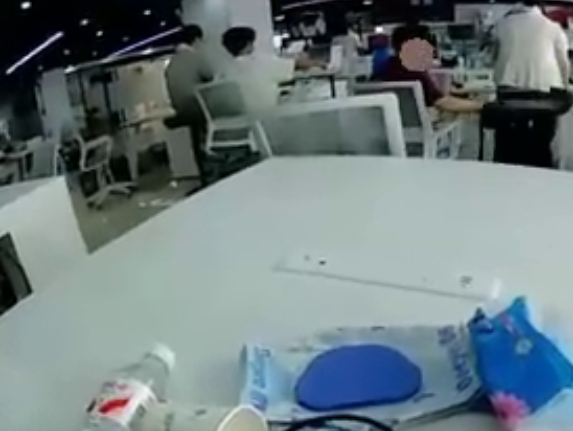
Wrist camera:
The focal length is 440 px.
the point at x=339, y=36 range from camera ... 149 inches
real distance the point at x=239, y=381 to the point at x=348, y=130 ... 37 inches
the point at x=40, y=329 distance from viewpoint ... 24 inches
